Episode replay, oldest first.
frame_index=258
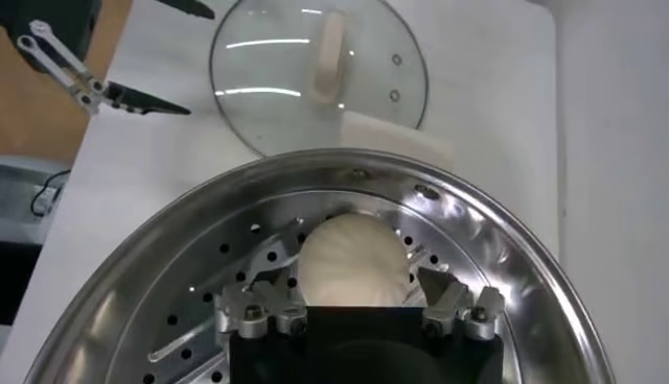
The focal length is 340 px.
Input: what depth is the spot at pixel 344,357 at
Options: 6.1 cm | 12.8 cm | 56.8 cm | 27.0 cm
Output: 12.8 cm
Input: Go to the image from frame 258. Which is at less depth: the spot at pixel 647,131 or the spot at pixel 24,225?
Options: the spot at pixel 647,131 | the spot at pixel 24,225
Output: the spot at pixel 647,131
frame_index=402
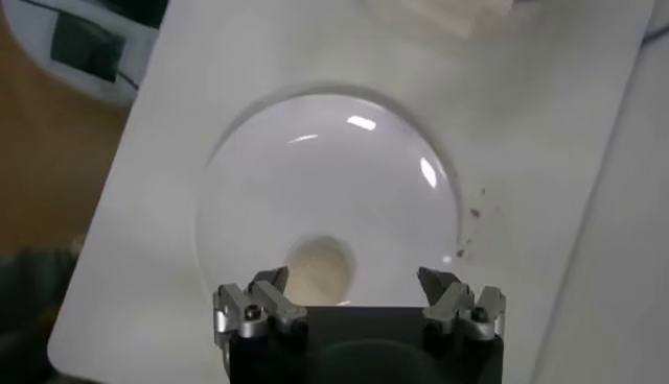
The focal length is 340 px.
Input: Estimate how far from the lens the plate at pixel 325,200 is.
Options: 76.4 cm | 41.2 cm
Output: 41.2 cm
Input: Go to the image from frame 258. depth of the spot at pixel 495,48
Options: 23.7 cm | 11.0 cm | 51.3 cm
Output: 51.3 cm
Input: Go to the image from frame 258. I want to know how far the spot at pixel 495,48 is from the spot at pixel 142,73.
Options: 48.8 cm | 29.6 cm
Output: 48.8 cm
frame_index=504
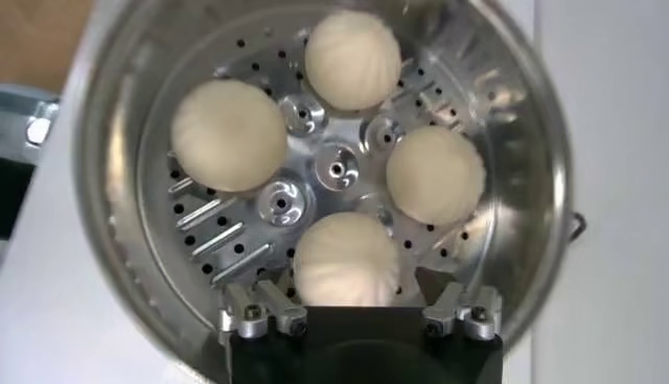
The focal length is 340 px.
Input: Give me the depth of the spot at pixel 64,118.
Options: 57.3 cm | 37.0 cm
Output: 37.0 cm
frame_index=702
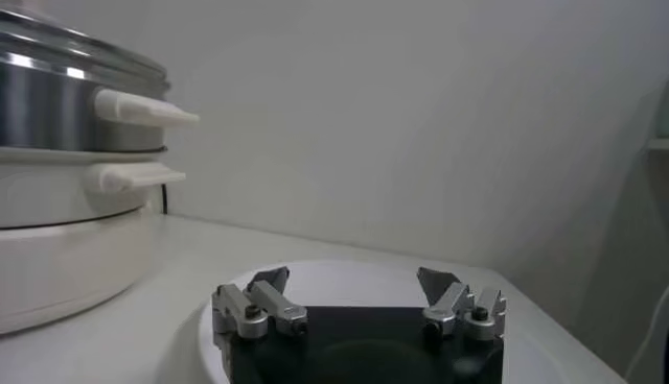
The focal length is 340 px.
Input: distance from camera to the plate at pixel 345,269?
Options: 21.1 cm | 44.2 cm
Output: 44.2 cm
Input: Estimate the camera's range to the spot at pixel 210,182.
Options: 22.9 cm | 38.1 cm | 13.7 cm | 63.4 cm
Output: 63.4 cm
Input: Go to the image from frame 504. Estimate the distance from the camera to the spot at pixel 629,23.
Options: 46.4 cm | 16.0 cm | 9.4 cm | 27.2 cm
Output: 46.4 cm
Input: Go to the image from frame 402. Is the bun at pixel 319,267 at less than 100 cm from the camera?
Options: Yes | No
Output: Yes
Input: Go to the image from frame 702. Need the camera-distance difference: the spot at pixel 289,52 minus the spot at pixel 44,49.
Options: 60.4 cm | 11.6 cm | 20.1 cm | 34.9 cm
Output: 34.9 cm
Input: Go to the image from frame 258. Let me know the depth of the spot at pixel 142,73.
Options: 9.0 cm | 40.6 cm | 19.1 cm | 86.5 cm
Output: 40.6 cm
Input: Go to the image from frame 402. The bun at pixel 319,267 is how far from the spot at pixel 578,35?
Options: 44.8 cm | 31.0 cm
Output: 44.8 cm
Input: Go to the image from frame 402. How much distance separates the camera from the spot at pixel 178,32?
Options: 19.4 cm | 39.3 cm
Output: 39.3 cm
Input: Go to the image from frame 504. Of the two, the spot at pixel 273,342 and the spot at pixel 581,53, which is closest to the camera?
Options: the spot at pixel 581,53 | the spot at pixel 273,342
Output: the spot at pixel 273,342
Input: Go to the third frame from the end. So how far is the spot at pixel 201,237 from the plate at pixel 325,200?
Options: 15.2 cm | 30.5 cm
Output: 15.2 cm
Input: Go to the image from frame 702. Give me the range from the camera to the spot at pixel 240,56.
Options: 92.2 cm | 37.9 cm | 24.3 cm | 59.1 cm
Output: 59.1 cm
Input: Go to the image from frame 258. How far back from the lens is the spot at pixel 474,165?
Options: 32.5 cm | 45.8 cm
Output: 45.8 cm
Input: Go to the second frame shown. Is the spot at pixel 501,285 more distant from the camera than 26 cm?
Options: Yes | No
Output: Yes
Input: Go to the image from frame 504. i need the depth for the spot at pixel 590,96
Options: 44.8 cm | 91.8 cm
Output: 44.8 cm
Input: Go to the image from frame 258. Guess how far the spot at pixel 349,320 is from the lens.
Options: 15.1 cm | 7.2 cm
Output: 15.1 cm
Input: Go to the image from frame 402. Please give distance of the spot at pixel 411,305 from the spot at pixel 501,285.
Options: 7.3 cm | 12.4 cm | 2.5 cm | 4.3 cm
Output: 12.4 cm
